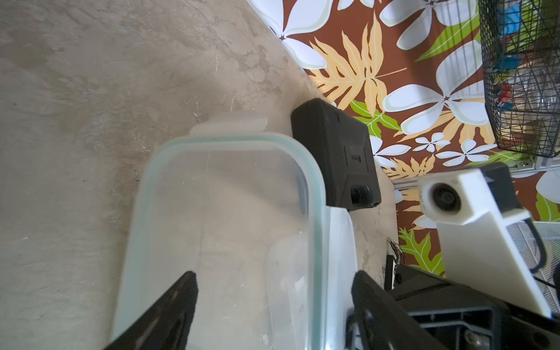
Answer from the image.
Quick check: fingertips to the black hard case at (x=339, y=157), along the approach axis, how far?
9.8 inches.
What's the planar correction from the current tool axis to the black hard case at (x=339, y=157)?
Right by 4.1 inches, then down by 1.7 inches.
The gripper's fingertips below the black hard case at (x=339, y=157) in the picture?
Yes.
